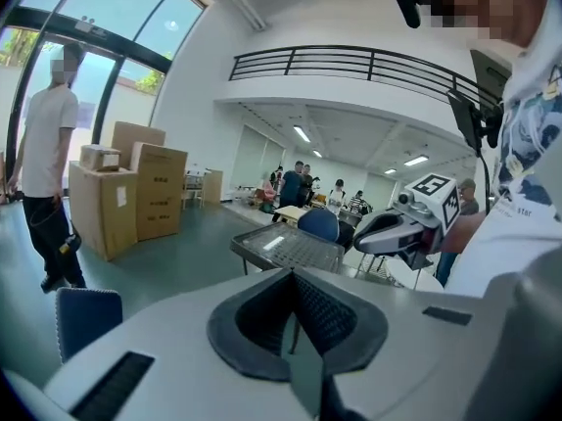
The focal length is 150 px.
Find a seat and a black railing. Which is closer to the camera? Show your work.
Seat: at (320, 222), depth: about 157.2 cm
Black railing: at (272, 65), depth: about 261.8 cm
Compare the depths: 157.2 < 261.8
Closer: seat
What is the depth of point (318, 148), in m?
5.57
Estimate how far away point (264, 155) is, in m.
5.81
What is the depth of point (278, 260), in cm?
78.1
